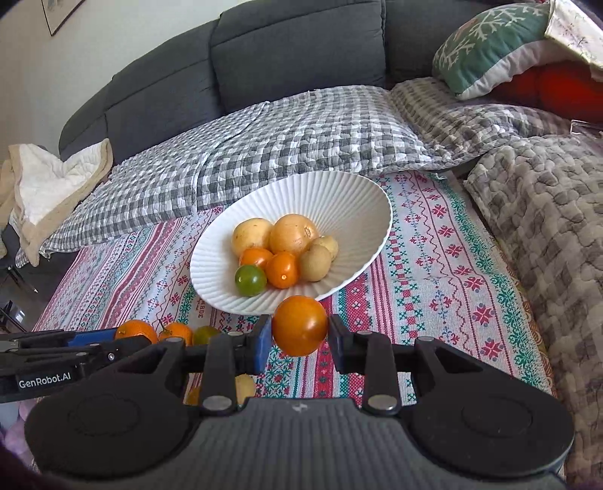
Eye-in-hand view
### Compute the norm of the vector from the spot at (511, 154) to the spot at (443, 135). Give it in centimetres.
About 12.0 centimetres, straight-line.

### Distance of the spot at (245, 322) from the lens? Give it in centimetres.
Looks like 25.4 centimetres.

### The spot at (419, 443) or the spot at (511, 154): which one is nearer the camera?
The spot at (419, 443).

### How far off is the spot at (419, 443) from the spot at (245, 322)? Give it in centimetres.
Around 22.6 centimetres.

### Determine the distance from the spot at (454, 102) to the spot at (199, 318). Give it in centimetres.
About 51.3 centimetres.

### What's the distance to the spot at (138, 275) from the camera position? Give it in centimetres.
It's about 37.4 centimetres away.

